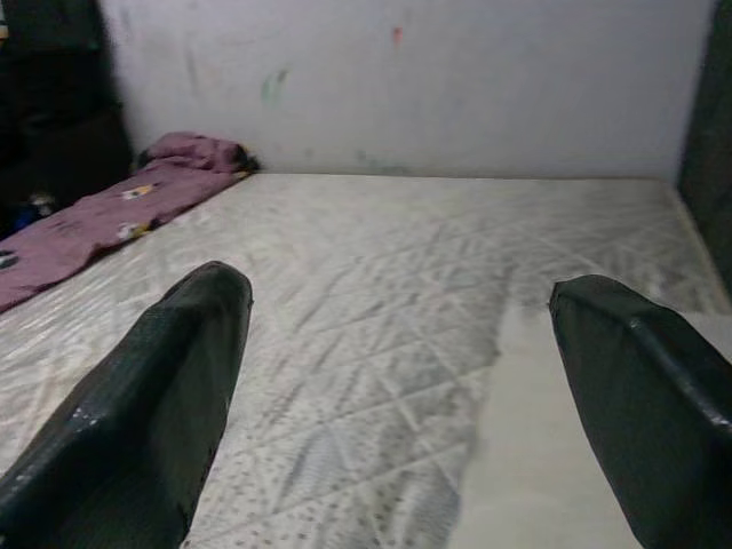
camera proximity the spot at (371, 400) vs the spot at (692, 207): The spot at (371, 400).
the spot at (100, 281) z distance from camera: 102.5 cm.
lens-to-spot at (677, 164) distance: 108.8 cm.
sensor-to-spot at (342, 221) distance: 114.2 cm.
